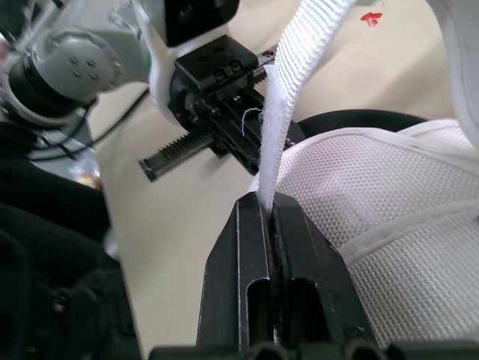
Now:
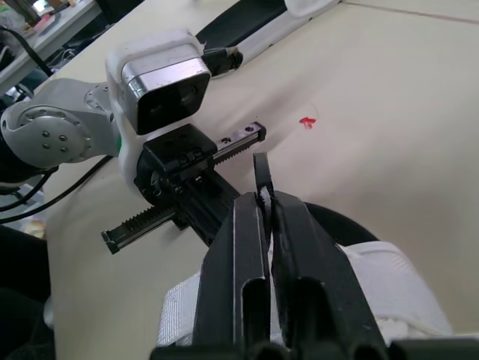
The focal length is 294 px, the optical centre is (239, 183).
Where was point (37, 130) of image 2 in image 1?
[65, 56]
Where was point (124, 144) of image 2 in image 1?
[154, 62]
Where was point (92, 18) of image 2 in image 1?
out of view
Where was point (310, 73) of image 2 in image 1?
out of view
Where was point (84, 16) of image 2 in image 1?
out of view
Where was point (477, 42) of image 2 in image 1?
out of view
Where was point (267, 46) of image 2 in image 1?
out of view
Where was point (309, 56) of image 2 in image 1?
out of view
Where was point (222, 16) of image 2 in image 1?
out of view
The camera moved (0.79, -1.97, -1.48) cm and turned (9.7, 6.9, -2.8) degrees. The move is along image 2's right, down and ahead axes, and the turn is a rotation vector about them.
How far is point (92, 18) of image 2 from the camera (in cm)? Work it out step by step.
Match in image 1: out of view, so can't triangulate
Depth ≈ 119.2 cm
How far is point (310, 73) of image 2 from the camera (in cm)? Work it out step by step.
Match in image 1: out of view, so can't triangulate
Depth ≈ 26.3 cm
